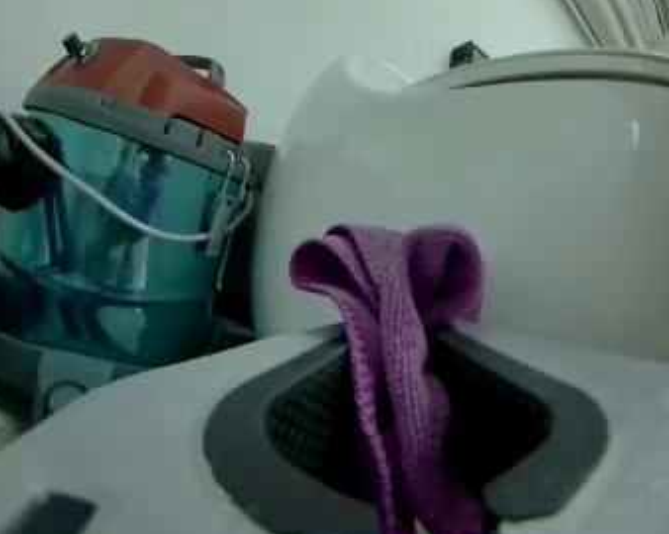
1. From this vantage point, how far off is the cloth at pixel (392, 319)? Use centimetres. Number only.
9.3
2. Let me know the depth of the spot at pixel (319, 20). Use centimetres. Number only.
68.5
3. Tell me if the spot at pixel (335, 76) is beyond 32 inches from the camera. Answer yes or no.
no
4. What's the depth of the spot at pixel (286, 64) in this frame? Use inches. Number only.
27.0
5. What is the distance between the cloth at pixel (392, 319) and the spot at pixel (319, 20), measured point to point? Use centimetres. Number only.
93.3
